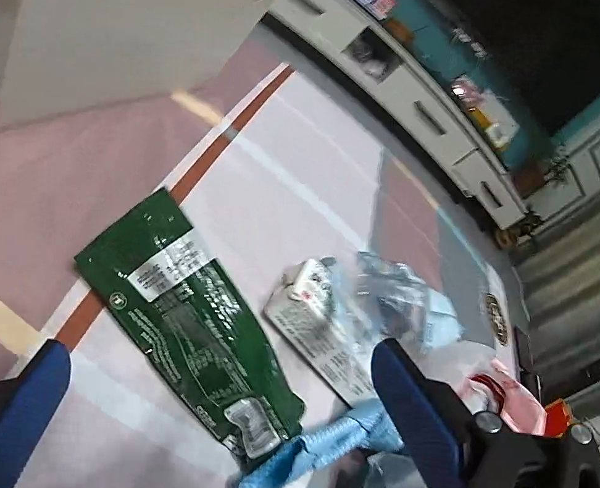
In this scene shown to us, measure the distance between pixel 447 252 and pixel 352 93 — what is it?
4.915 ft

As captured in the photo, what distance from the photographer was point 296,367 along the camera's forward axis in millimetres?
218

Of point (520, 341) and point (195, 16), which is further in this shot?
point (520, 341)

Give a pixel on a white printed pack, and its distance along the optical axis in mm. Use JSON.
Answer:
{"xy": [315, 328], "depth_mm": 215}

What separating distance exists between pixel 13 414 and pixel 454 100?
2.050 meters

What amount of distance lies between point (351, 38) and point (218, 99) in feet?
5.011

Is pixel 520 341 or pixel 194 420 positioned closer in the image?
pixel 194 420

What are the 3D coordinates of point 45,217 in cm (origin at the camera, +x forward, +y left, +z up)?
(15.3, 12.1, 1.3)

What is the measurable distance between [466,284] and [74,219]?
1.505 feet

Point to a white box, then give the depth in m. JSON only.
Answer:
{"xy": [111, 12], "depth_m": 0.142}

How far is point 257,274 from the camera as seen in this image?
0.230 meters

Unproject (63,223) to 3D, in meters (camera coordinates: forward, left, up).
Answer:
(0.158, 0.114, 0.010)

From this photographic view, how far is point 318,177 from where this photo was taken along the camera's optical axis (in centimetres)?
33.2

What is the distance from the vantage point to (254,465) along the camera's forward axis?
0.528 feet

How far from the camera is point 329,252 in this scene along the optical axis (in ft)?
0.954

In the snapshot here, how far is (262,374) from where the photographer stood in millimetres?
160

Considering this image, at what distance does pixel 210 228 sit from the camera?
0.223 metres

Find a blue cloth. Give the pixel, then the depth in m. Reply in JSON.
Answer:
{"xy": [307, 450], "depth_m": 0.168}

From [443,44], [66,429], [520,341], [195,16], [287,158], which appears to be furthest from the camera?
[520,341]

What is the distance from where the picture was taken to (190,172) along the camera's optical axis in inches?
9.16

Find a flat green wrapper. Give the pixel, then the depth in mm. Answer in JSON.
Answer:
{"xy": [190, 328], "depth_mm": 153}
